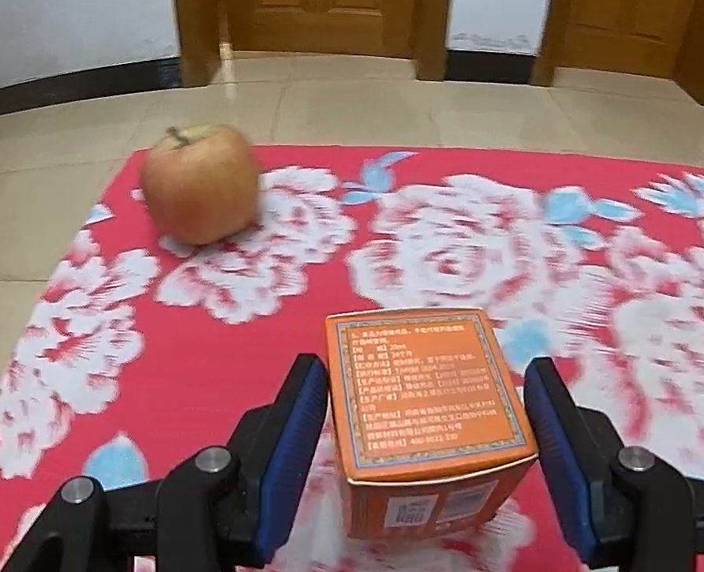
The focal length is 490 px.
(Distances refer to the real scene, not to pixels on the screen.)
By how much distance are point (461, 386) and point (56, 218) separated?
140.1cm

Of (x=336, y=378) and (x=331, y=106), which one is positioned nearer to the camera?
(x=336, y=378)

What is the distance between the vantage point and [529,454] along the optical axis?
9.9cm

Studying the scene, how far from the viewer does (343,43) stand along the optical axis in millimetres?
1797

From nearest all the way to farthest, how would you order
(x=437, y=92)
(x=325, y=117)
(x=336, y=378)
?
(x=336, y=378) < (x=325, y=117) < (x=437, y=92)

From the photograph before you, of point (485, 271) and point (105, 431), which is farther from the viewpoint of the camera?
point (485, 271)

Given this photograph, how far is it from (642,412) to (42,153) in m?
1.82

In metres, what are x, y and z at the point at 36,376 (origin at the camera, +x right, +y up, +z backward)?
(-0.165, -0.050, -0.210)

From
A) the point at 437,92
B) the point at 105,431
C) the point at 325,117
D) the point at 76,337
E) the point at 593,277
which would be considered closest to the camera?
the point at 105,431

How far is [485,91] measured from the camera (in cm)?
161.5

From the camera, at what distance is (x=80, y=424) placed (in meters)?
0.19

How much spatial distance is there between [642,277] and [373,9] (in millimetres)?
1785

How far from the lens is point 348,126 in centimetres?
144.0

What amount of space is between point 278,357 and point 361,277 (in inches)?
2.50

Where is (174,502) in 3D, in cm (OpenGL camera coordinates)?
(-3.0, -3.6, -7.1)

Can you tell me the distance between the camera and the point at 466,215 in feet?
0.94

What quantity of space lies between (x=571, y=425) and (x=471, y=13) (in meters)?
1.74

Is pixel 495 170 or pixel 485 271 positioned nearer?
pixel 485 271

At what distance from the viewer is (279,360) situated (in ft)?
0.72

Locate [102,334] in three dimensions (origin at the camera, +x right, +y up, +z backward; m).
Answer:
(-0.131, -0.028, -0.230)

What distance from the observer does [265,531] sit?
7.2 cm

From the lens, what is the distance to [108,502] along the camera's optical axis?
7.6cm

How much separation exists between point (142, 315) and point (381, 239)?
13.9cm
